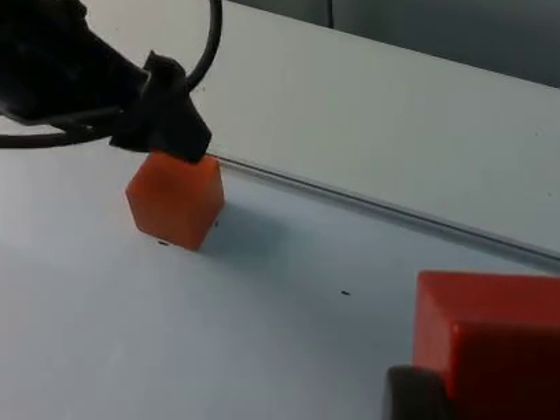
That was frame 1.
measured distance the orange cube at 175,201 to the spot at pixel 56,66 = 162 mm.
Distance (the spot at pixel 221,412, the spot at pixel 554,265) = 249 mm.
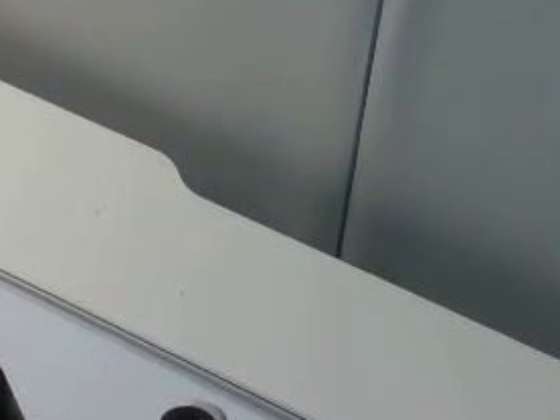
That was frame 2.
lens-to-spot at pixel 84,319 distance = 833 mm.
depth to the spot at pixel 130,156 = 991 mm.
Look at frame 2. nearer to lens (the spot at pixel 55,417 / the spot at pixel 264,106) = The spot at pixel 55,417.
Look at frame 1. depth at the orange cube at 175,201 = 560 mm.
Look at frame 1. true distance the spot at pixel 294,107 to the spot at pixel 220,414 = 260 mm.
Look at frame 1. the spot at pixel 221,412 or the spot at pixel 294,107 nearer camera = The spot at pixel 221,412.
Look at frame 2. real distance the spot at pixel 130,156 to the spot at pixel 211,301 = 179 mm.
